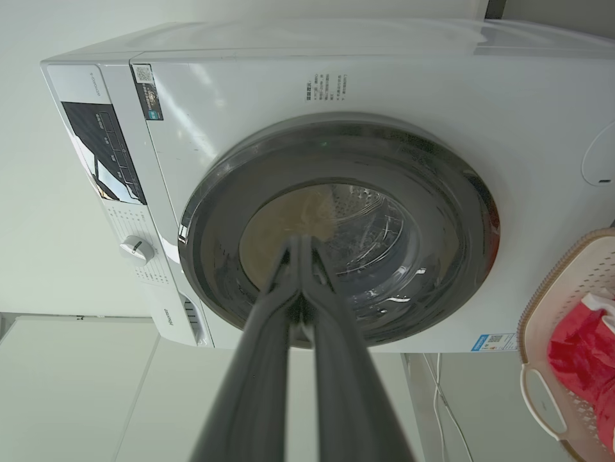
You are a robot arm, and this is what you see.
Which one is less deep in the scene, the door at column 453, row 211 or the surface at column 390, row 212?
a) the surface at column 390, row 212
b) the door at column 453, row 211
b
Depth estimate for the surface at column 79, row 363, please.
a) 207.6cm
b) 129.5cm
b
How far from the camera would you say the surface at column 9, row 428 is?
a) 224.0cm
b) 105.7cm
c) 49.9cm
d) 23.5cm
b
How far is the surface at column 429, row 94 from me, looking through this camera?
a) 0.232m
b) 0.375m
b
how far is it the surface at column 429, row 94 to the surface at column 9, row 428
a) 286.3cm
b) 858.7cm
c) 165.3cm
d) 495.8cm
c
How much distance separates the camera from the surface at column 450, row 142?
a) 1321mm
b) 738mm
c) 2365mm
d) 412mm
d
